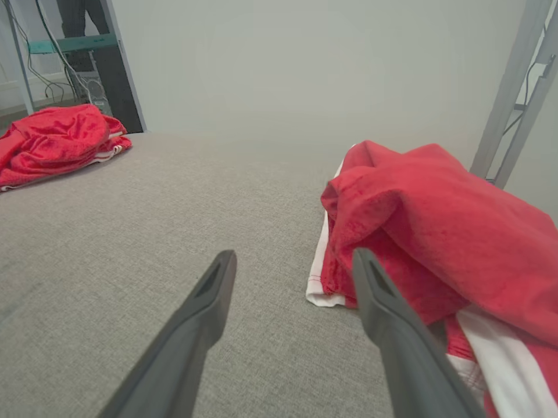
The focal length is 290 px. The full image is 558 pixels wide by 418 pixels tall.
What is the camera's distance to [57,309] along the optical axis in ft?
0.643

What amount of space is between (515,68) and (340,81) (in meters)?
0.298

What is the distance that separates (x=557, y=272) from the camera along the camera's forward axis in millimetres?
114

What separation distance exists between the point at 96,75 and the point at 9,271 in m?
1.593

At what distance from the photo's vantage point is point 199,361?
2.76 inches

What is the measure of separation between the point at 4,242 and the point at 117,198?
0.341ft

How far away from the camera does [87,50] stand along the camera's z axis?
1423 mm

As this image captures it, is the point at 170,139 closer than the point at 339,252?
No

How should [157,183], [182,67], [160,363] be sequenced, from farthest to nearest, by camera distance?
1. [182,67]
2. [157,183]
3. [160,363]

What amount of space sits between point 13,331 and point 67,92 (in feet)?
8.893

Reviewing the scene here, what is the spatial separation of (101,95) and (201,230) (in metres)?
1.632

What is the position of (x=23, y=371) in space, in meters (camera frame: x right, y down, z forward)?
(-0.151, 0.096, 0.162)

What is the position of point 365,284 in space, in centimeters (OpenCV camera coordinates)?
(2.6, 2.3, 8.6)

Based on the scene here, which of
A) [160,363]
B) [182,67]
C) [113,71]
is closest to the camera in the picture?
[160,363]

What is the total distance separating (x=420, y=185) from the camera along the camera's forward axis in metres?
0.131

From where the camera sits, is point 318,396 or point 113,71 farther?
point 113,71

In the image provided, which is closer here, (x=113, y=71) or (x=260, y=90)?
(x=260, y=90)

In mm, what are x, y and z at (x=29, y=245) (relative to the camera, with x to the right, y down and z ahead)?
(-223, 33, 257)

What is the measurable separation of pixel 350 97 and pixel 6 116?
8.078 feet

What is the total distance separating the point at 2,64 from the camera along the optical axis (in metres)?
2.037

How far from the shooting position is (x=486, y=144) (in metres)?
0.524

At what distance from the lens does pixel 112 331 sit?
178 millimetres

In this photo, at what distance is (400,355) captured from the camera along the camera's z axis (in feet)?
0.209
